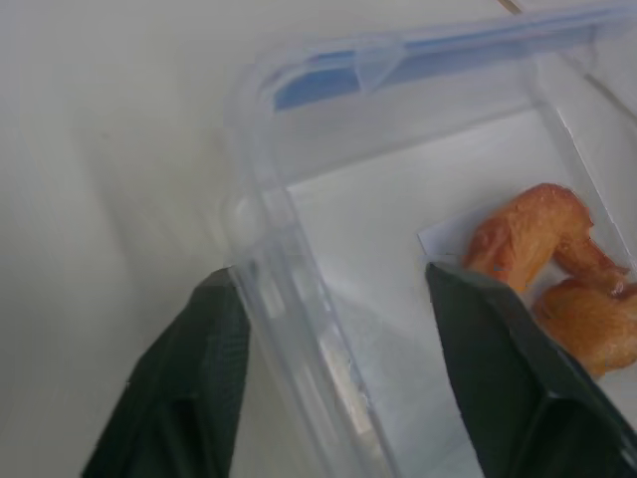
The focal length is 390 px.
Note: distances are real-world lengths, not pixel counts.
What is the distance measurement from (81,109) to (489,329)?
127 mm

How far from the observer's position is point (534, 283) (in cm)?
16.6

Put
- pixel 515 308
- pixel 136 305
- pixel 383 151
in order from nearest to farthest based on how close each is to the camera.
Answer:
pixel 515 308 < pixel 136 305 < pixel 383 151

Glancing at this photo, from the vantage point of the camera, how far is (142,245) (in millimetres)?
114

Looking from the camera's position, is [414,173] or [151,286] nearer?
[151,286]

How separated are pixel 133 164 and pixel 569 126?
0.201 m

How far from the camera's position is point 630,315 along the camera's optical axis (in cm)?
14.8

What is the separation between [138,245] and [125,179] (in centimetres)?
2.1

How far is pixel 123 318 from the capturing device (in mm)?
108

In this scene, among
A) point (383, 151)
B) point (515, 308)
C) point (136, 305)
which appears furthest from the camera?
point (383, 151)

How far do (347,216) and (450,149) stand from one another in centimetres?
5.9

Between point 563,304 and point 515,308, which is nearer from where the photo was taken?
point 515,308

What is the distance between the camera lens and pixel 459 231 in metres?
0.157

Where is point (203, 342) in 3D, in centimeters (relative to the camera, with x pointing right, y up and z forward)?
(-2.0, -1.8, 6.8)

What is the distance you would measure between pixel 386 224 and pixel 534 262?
0.058m

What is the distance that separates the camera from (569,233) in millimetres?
157

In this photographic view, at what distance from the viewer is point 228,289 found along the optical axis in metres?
0.081

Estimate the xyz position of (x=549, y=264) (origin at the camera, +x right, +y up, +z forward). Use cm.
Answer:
(10.1, -1.0, 16.9)

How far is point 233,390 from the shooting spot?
7.7cm

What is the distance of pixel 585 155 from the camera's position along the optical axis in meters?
0.196

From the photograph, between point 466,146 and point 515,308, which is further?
point 466,146

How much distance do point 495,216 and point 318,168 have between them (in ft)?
0.232

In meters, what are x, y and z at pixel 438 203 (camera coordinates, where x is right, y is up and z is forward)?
(0.048, 0.015, 0.157)
